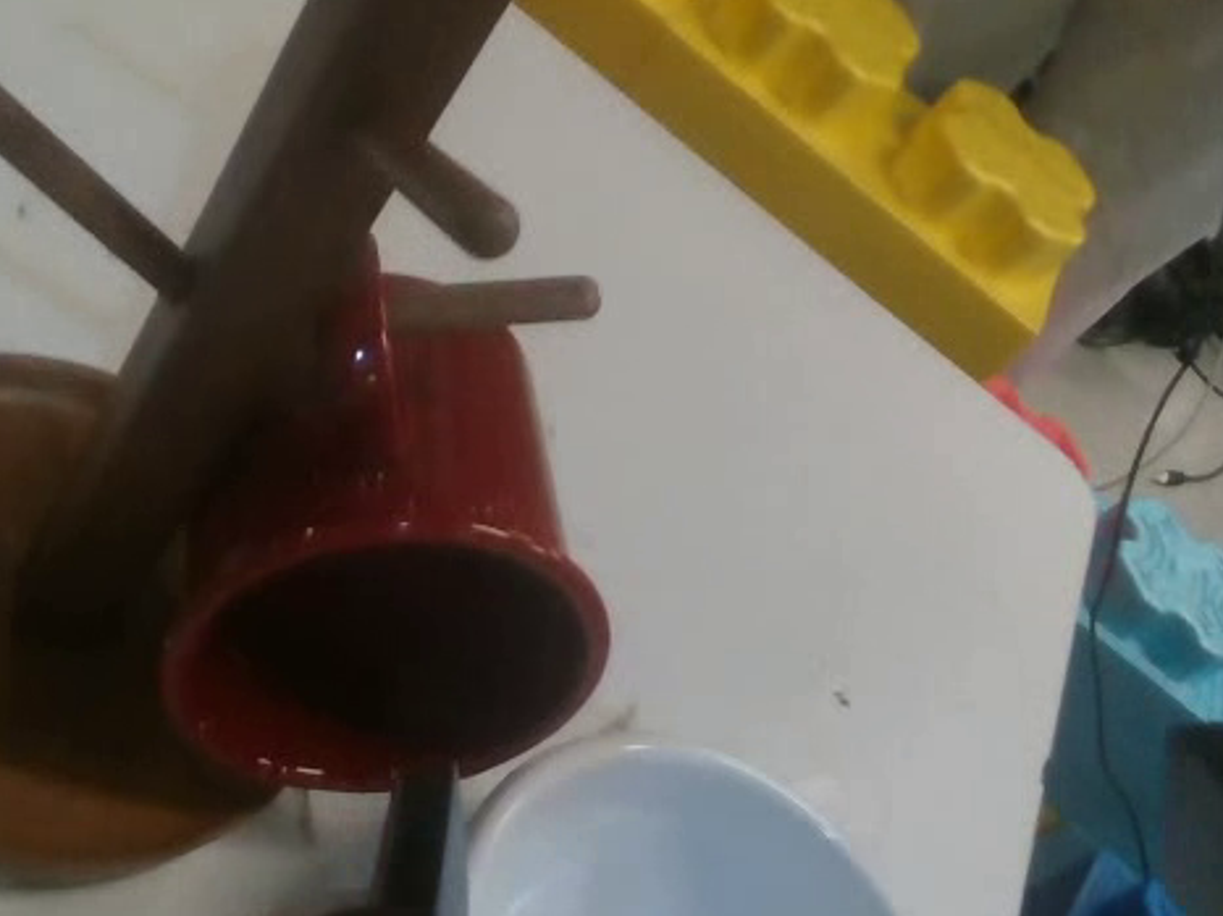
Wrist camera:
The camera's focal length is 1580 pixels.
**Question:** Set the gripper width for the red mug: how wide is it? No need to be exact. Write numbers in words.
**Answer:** Nine centimetres.

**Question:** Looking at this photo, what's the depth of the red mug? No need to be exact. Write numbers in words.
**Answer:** Forty centimetres.

